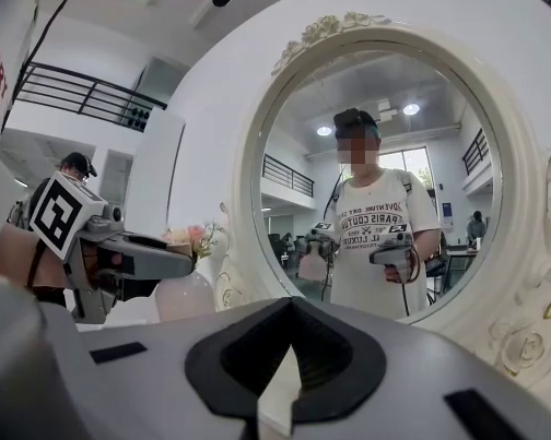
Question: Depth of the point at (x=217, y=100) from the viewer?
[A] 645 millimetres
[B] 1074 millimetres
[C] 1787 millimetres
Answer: A

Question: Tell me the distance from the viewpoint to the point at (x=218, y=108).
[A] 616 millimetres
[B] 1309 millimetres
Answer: A

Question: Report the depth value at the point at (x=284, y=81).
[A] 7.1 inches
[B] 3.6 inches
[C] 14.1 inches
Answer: C

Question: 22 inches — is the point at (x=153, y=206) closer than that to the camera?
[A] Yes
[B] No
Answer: B

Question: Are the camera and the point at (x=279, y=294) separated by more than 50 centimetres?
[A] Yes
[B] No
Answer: B

